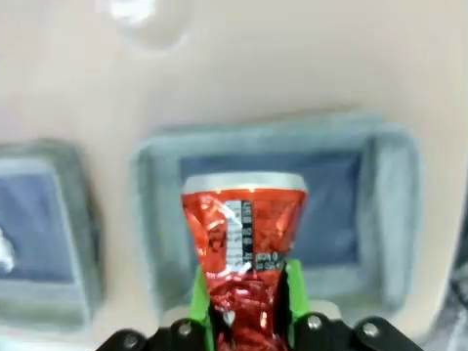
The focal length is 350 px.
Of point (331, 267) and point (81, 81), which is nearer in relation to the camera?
point (81, 81)

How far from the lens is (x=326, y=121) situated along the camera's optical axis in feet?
1.29

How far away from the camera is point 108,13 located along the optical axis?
1.171 ft

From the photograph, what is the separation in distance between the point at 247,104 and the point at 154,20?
14.0 cm

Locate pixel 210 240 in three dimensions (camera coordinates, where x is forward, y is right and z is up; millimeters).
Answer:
(130, -9, -24)

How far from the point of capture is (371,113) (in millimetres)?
392

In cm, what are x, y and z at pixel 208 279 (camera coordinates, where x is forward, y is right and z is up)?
(12.8, -0.9, -3.8)

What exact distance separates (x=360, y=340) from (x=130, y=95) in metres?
0.35

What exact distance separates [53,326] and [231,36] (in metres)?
0.41

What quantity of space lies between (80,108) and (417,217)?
392 millimetres

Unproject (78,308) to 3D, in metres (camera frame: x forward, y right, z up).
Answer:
(0.431, -0.214, -0.178)

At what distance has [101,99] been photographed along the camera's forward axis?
382mm

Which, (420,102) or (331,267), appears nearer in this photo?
(420,102)

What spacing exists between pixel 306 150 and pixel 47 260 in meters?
0.36

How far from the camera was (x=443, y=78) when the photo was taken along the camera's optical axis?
1.250ft

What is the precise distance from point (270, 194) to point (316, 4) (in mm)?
312

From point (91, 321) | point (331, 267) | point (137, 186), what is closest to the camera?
point (137, 186)

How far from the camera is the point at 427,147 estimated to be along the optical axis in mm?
404

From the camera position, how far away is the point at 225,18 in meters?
0.36

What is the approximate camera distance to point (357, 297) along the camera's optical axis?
41.0 cm

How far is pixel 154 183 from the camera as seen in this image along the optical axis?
1.288 ft

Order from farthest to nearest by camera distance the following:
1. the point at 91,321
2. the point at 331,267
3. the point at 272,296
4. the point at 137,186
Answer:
the point at 331,267, the point at 91,321, the point at 137,186, the point at 272,296

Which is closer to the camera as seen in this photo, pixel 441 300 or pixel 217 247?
pixel 217 247
